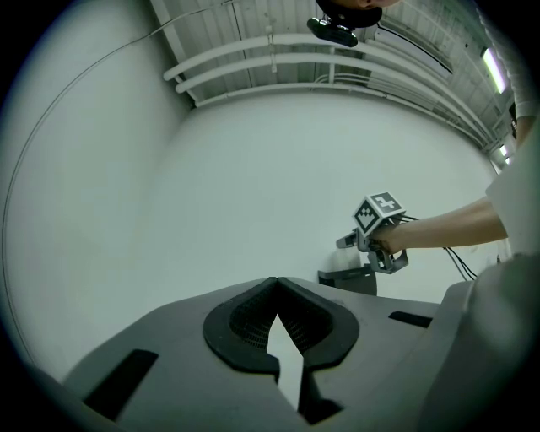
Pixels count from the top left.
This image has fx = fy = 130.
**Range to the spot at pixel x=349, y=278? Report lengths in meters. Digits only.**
0.303

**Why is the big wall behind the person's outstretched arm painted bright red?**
It isn't red; the wall is plain white or pale grey.

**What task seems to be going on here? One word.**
Teleoperation

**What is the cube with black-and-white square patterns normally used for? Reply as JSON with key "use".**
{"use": "visual tracking of position and orientation"}

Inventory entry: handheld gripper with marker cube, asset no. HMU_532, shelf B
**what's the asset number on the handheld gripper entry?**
HMU_532

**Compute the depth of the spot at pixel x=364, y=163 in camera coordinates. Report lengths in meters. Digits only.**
0.557

